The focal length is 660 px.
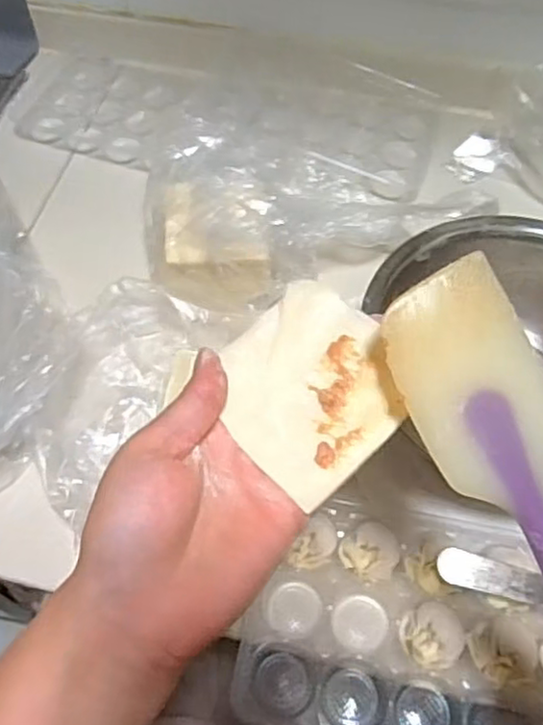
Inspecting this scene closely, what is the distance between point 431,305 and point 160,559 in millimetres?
136

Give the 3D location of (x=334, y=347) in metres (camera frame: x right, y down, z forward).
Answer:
(0.027, -0.006, 0.281)

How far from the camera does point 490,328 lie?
25.1 centimetres

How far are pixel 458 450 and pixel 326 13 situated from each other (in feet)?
1.987

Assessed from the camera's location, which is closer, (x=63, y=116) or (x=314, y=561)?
(x=314, y=561)

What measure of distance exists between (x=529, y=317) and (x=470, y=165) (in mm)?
184

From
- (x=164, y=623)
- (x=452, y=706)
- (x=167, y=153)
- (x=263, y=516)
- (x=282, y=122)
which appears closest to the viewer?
(x=164, y=623)

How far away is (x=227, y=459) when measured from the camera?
270 mm

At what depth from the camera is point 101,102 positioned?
67.0 cm

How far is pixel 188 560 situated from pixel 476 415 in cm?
12.0

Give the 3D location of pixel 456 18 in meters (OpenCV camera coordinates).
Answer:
(0.189, -0.353, 0.667)

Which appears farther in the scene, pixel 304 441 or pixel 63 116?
pixel 63 116

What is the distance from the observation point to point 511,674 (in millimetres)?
395

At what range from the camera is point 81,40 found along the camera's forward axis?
68.7cm

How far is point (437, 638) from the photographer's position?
40.1 cm

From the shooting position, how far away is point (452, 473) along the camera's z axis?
25.2 cm

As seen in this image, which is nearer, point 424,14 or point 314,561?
point 314,561

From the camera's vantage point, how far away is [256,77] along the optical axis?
0.650 meters

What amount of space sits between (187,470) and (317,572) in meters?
0.213

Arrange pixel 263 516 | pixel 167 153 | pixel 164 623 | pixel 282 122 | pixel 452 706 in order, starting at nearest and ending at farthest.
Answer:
pixel 164 623
pixel 263 516
pixel 452 706
pixel 167 153
pixel 282 122

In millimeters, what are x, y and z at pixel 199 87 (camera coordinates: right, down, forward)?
(-72, -276, 652)

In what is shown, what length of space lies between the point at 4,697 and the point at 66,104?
23.32 inches

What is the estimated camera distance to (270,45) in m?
0.667
